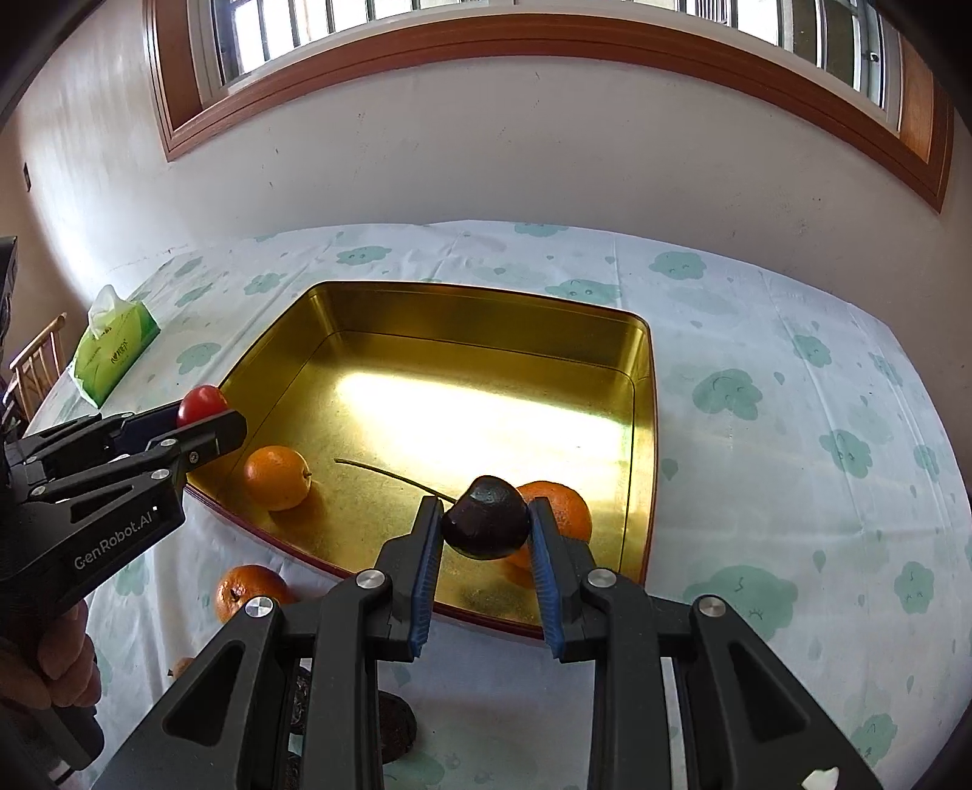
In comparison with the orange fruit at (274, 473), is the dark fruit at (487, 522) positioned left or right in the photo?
right
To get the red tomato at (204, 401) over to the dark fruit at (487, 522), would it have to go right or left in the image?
right
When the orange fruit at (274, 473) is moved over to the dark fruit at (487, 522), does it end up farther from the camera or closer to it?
closer
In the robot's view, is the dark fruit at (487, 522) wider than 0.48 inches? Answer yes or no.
yes
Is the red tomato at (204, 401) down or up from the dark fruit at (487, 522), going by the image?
up
